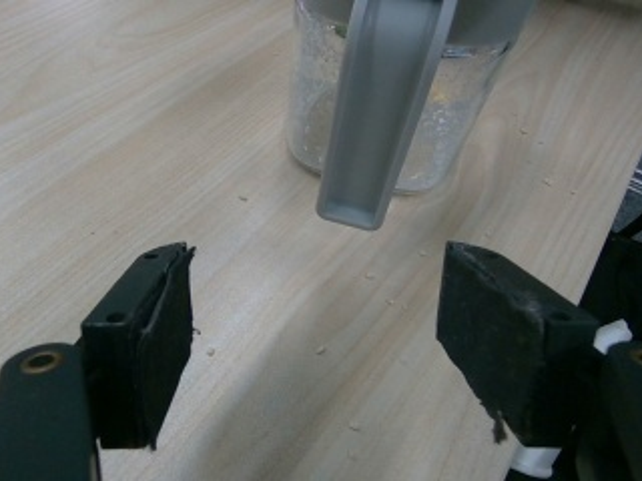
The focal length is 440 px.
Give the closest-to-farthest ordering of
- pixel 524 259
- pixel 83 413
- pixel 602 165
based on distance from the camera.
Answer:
pixel 83 413, pixel 524 259, pixel 602 165

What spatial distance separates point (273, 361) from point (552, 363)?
3.36 inches

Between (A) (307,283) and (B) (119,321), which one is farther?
(A) (307,283)

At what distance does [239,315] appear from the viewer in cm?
14.3

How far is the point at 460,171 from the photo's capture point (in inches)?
7.75

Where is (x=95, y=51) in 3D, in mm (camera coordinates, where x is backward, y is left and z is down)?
(-219, 120, -101)

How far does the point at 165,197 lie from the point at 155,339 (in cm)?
10.8

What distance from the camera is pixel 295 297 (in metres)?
0.15

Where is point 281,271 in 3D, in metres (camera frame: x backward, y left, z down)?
(-0.155, 0.014, 0.011)

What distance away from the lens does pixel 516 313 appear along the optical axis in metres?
0.07

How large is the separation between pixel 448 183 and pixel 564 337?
0.13m

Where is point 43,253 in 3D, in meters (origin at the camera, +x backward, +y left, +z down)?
(-0.145, 0.099, 0.005)

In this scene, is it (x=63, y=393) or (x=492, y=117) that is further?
(x=492, y=117)

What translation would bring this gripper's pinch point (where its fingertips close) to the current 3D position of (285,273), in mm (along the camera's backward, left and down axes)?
(-42, 12, 5)

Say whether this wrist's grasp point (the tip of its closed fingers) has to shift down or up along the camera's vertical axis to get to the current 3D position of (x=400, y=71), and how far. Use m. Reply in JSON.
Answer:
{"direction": "up", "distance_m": 0.047}

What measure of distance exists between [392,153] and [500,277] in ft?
0.17

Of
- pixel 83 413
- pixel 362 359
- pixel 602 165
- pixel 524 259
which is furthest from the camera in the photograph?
pixel 602 165

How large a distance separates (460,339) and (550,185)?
135 mm

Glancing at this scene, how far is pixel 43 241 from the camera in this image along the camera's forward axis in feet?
0.49

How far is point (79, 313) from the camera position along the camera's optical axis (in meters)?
0.14

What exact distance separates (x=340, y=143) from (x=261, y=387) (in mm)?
76

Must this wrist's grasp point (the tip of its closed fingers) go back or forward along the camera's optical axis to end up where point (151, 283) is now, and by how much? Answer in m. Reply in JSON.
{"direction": "back", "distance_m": 0.038}

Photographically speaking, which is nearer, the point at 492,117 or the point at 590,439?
the point at 590,439

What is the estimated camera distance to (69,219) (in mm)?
155

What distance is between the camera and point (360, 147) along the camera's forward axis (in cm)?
12.2

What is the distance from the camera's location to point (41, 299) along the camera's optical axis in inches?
5.34

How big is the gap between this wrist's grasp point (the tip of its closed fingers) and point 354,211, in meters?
0.03
